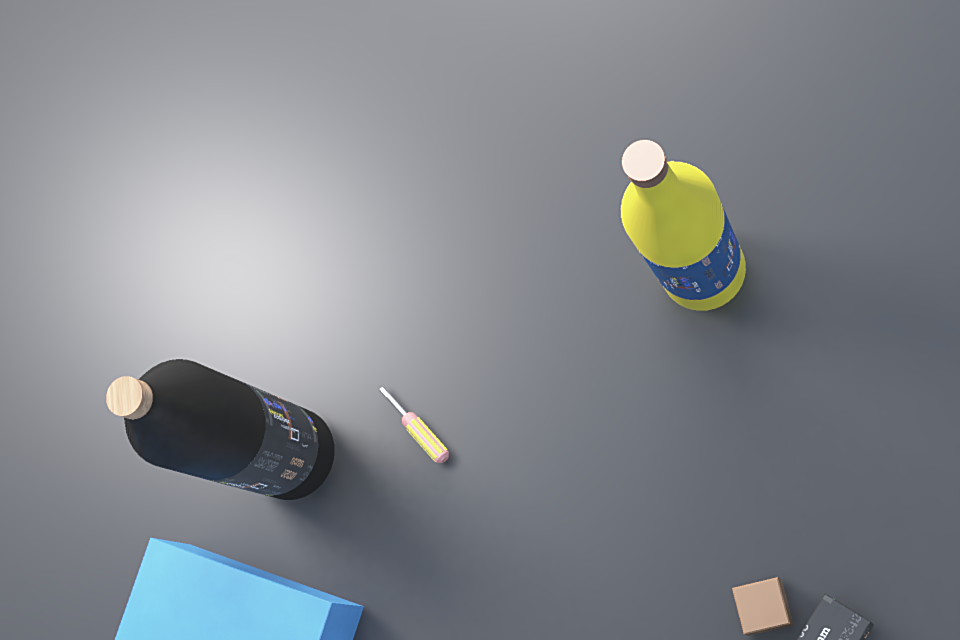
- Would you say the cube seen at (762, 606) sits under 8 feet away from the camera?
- yes
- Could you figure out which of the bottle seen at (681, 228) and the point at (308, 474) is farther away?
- the point at (308, 474)
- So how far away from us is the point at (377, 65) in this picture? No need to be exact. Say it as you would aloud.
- five feet
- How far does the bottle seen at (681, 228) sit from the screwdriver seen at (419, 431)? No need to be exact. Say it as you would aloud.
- one foot
